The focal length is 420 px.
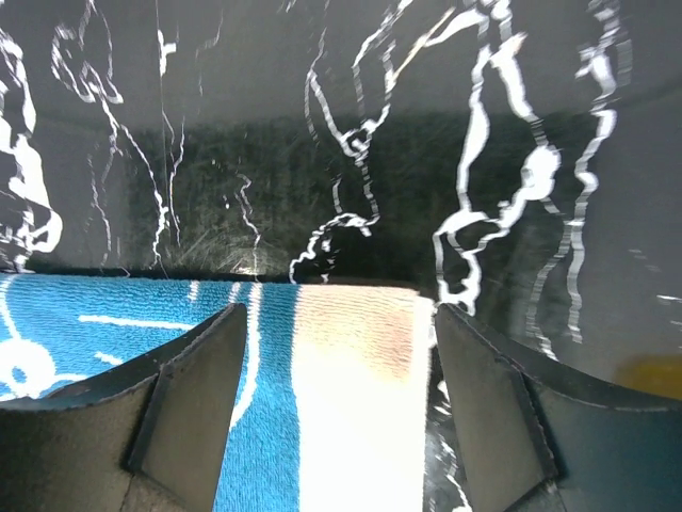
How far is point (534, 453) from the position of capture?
7.4 centimetres

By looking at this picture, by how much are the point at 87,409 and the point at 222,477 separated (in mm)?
150

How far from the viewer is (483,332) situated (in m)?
0.114

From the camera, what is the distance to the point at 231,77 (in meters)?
0.170

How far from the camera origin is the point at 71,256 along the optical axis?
0.625ft

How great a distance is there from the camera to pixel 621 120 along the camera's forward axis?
15.6 cm

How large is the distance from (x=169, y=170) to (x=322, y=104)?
0.235 feet

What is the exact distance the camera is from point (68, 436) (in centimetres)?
5.4

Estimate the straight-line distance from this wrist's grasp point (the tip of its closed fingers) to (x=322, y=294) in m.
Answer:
0.021

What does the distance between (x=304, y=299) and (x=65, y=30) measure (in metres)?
0.153

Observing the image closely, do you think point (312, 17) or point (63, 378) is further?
point (63, 378)

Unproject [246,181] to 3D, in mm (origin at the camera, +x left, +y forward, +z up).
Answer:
(42, 176, 33)

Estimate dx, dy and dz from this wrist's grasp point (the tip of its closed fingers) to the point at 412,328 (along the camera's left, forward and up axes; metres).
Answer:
(-0.028, 0.015, -0.007)

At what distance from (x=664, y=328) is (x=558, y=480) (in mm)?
135

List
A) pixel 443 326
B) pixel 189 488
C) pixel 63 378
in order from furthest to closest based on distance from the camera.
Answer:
pixel 63 378
pixel 443 326
pixel 189 488

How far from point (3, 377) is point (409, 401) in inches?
7.33

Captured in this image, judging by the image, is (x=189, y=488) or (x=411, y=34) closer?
(x=189, y=488)

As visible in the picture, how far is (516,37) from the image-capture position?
0.512ft

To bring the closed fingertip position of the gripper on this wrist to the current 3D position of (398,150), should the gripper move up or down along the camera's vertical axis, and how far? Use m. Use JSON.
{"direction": "up", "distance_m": 0.063}

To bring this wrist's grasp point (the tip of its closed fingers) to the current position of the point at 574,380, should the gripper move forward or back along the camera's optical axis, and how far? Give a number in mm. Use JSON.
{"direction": "back", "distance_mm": 68}

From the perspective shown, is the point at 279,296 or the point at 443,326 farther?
the point at 279,296

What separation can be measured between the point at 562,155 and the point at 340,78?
0.300 feet

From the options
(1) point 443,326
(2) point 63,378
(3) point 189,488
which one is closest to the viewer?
(3) point 189,488

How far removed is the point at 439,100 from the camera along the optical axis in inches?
6.40

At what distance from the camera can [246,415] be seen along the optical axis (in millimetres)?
181

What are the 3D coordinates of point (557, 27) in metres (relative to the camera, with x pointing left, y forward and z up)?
(-0.079, 0.154, 0.087)

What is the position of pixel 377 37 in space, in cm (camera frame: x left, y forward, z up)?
(-1.3, 16.2, 8.7)
